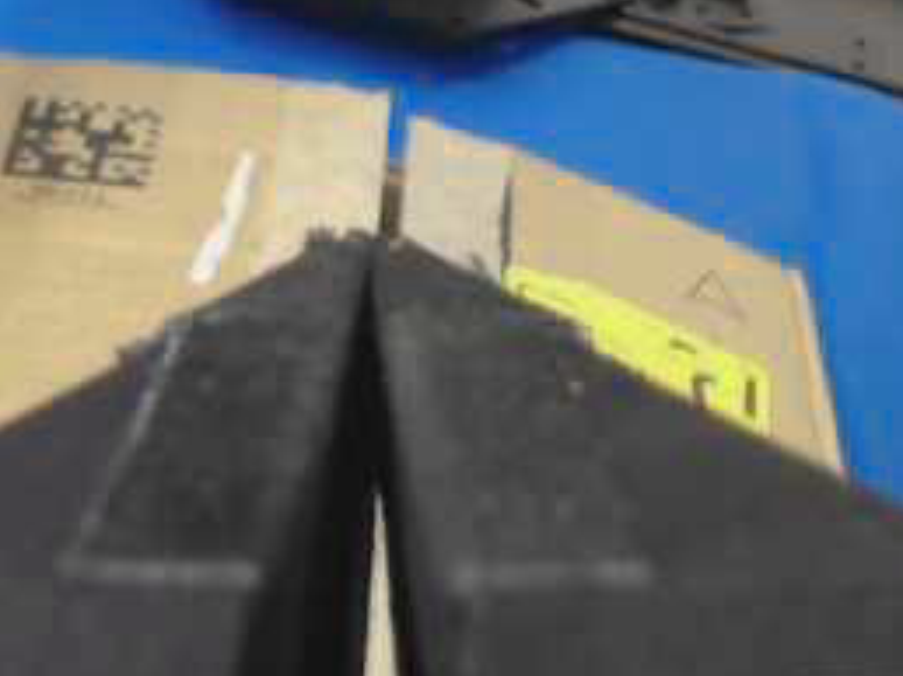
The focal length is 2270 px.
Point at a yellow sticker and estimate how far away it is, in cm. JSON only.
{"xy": [726, 380], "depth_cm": 48.3}
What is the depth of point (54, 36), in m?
0.732
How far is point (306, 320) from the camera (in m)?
0.135
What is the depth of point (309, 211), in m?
0.465
